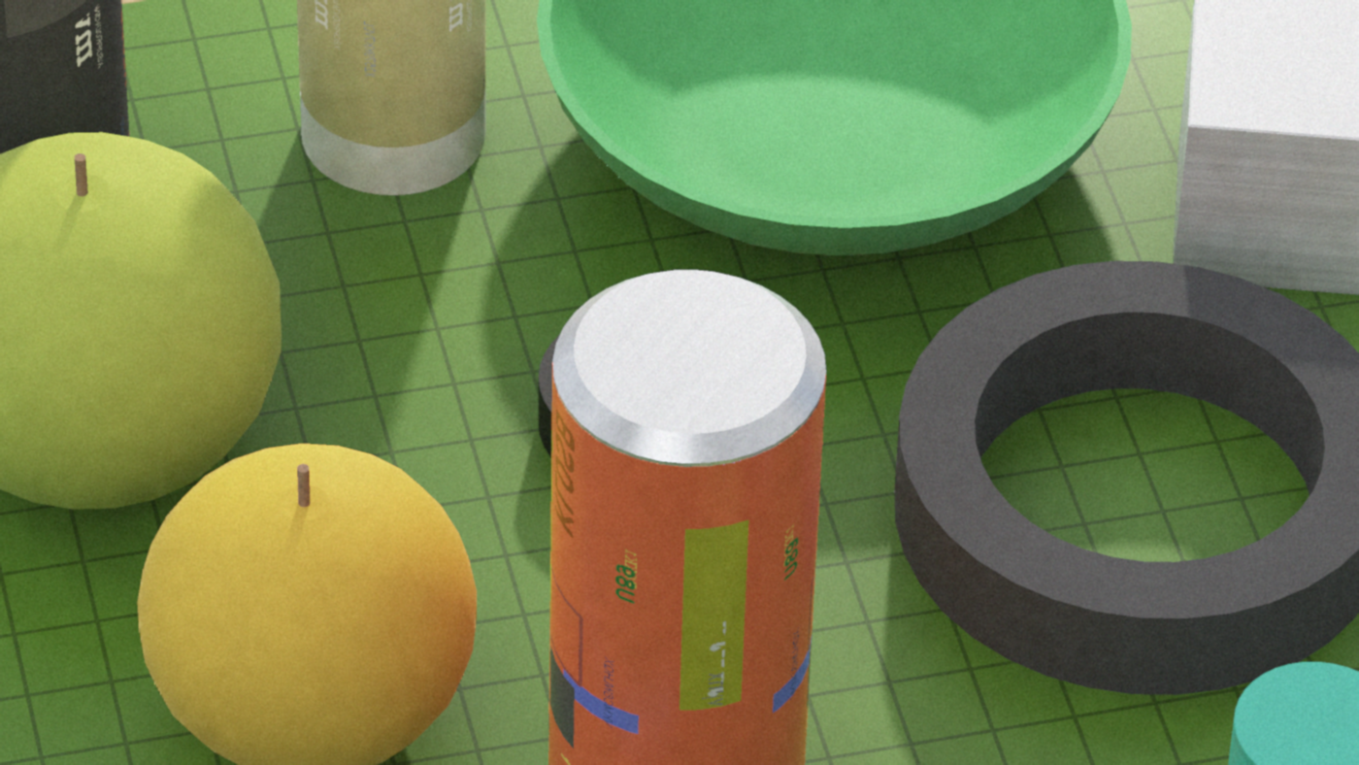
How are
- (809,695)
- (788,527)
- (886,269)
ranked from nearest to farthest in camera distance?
(788,527) < (809,695) < (886,269)

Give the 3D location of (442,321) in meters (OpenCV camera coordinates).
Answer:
(-0.054, -0.014, 1.369)

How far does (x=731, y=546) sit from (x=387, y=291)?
8.65 inches

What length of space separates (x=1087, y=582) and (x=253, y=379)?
0.183 meters

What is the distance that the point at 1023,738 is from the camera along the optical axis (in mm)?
1284

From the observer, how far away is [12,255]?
4.192 feet

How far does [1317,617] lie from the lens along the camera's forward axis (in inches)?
50.99

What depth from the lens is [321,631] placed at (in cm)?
122.7

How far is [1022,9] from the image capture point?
4.684 feet

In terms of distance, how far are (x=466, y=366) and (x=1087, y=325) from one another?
0.139m

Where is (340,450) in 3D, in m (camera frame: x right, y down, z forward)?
(-0.070, 0.014, 1.257)

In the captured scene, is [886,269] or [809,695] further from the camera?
[886,269]

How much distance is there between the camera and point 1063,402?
4.447 ft

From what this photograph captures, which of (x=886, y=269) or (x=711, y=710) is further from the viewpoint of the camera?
(x=886, y=269)

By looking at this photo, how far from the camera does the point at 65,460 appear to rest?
4.214ft

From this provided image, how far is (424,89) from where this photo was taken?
137.7cm

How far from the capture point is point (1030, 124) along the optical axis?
4.615ft

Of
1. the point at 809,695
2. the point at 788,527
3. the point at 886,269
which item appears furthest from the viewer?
the point at 886,269

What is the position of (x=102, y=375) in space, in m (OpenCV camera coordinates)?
(-0.121, -0.002, 1.274)

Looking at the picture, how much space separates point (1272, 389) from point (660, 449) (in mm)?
226

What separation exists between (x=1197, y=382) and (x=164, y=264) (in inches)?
9.35

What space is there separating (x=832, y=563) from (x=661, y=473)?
164 millimetres

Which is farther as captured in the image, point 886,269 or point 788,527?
point 886,269
